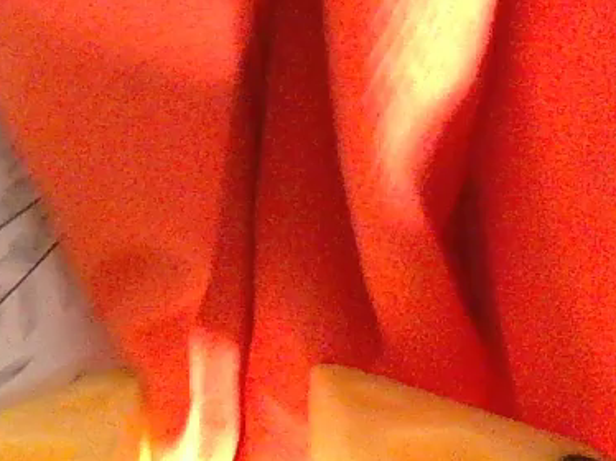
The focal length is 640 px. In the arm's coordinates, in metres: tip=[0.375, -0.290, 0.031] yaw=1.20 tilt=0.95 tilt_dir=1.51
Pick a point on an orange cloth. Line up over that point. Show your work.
Orange cloth: at (364, 91)
Spot straight below the gripper: (230, 393)
Gap right in the picture ≈ -0.003 m
Gap up in the picture ≈ 0.045 m
Picture right, in the arm's axes = (cos(yaw), sin(yaw)) = (cos(1.20), sin(1.20)) = (0.362, 0.932)
Picture up, in the arm's axes = (-sin(yaw), cos(yaw)) = (-0.932, 0.362)
Move = gap right × picture right + gap up × picture up = -0.003 × (0.362, 0.932) + 0.045 × (-0.932, 0.362) = (-0.043, 0.013) m
Goal = tip + move = (0.375, -0.290) + (-0.043, 0.013) = (0.332, -0.277) m
Length of the move = √((-0.043)² + 0.013²) = 0.045 m
Lined up before moving (within 0.02 m)? 0.045 ≥ 0.02, so no
